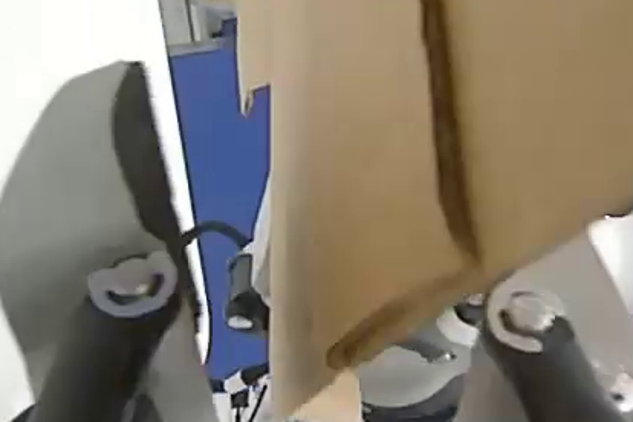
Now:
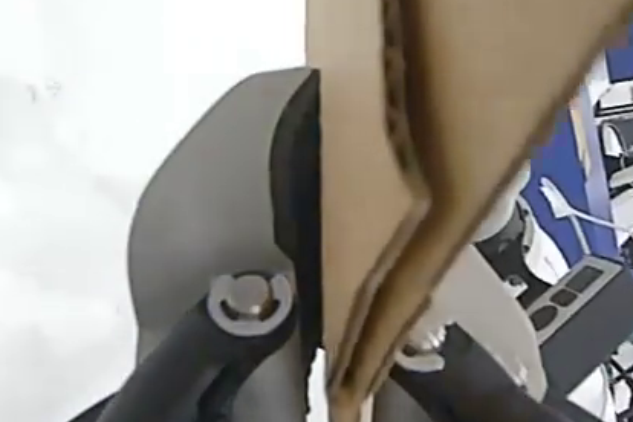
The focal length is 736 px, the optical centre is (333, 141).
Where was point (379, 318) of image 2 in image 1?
on the gripper
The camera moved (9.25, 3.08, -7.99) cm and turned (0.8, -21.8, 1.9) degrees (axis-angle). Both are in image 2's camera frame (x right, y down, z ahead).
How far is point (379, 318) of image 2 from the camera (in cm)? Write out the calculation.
In image 1: it moves with the camera, so can't triangulate
Depth ≈ 8.3 cm
